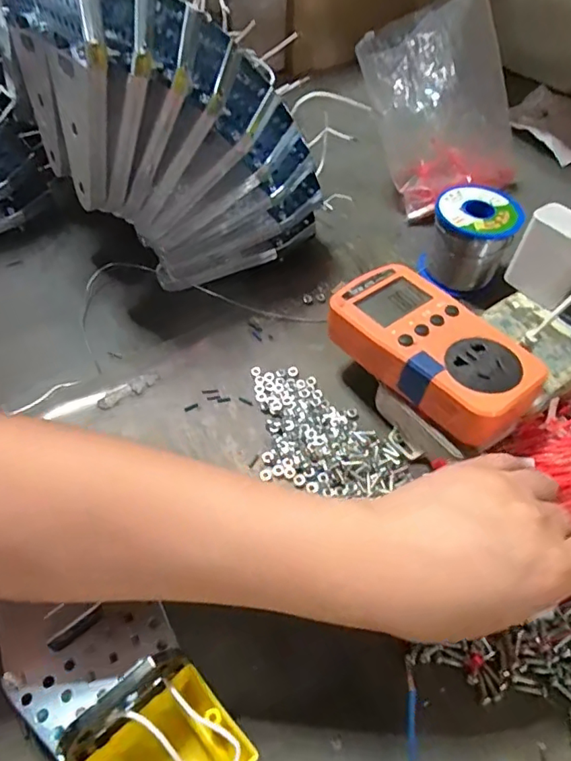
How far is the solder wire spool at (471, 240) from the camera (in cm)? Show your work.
Edge pixels: (494, 188), (437, 285)
Actual size ≈ 9.0 cm
Size in pixels = √((494 - 437)² + (285 - 188)²) = 113 px
Focal length ≈ 530 px
Depth = focal length × actual size / size in pixels = 530 × 9.0 / 113 = 42.2 cm
